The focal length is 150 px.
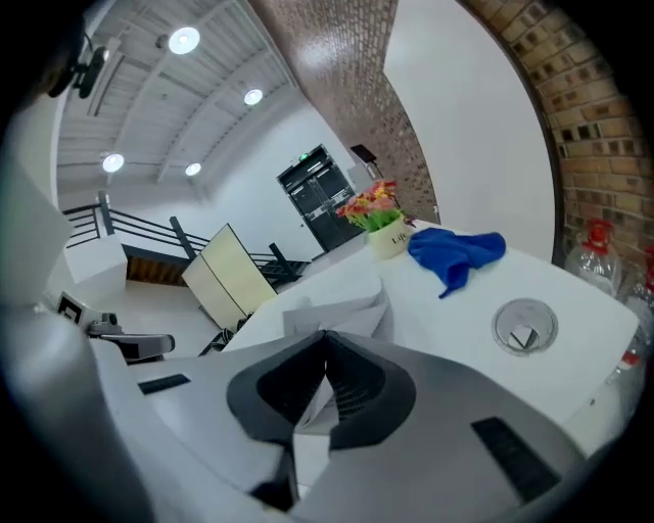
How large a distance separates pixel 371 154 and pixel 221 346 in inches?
165.51

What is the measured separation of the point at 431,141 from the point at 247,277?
2.791m

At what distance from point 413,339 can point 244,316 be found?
3120 millimetres

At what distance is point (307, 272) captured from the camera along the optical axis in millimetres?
4707

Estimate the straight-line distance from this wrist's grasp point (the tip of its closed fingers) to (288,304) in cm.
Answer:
43.5

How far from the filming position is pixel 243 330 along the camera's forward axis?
528 mm

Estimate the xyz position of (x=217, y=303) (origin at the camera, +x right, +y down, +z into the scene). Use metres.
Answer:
(-2.153, 0.935, 2.568)

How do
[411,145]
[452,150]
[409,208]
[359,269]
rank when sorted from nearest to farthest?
[359,269]
[452,150]
[411,145]
[409,208]

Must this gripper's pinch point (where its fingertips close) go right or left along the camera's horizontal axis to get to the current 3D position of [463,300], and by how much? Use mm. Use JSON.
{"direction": "right", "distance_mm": 171}

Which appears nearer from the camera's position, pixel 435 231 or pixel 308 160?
pixel 435 231

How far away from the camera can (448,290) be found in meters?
0.173

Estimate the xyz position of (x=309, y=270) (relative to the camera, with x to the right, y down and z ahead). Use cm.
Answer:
(-56.6, 43.8, 478.6)

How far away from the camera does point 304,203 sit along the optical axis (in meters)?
5.132

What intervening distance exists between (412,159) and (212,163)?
702.6cm

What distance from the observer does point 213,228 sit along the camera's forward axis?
4.960 meters

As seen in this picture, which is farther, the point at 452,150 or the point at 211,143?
the point at 211,143

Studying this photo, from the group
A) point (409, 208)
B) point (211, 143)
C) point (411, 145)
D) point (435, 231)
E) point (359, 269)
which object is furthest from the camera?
point (211, 143)

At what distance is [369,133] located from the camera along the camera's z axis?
2001mm

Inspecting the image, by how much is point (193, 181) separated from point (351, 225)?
690.3 centimetres

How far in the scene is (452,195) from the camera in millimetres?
786

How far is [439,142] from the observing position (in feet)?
2.202

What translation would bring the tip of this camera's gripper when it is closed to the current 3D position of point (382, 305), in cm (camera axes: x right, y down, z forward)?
(9.6, 2.7, 12.6)

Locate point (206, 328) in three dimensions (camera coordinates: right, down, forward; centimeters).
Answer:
(-331.6, 199.6, 337.8)

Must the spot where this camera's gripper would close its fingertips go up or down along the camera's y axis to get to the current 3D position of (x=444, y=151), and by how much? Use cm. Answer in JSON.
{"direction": "up", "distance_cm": 68.0}

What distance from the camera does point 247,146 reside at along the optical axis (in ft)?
14.917

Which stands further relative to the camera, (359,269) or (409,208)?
(409,208)

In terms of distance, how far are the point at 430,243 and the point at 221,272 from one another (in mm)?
2972
